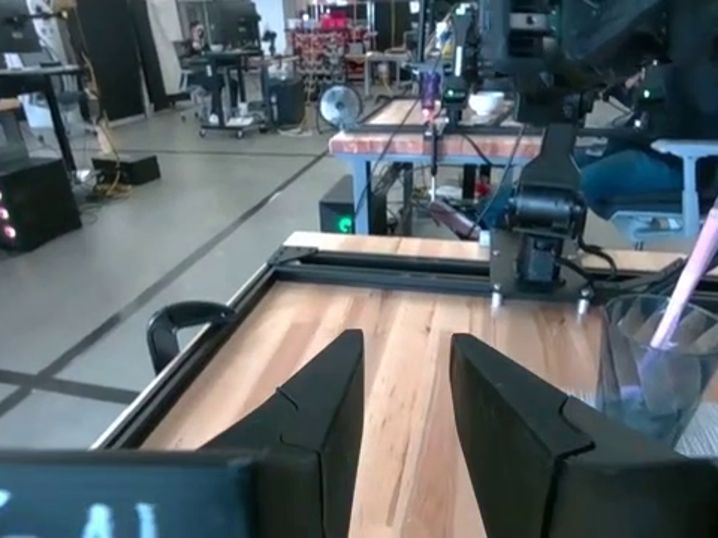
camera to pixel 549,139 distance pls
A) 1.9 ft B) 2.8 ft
A
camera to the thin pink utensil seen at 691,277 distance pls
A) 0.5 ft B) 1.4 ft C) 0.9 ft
C
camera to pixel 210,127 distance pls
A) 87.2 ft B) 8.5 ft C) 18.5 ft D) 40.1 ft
C
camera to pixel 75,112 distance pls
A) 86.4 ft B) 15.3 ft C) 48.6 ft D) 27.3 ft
B
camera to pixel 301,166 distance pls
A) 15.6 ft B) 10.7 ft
A
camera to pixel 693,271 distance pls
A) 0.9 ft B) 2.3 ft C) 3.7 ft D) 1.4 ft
A
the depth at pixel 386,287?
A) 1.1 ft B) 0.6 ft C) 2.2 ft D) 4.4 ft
C
